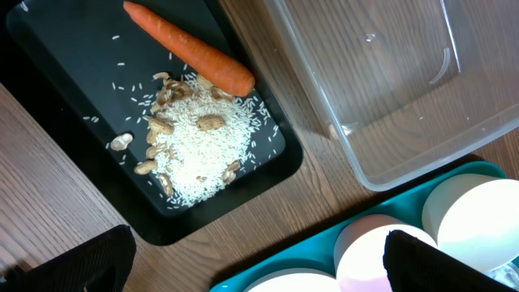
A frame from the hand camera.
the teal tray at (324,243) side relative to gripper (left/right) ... right
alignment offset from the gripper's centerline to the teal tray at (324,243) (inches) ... right 3.2, down 7.2
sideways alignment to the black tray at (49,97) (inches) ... left 7.9
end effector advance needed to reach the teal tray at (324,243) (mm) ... 173
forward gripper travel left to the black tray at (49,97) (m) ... 0.172
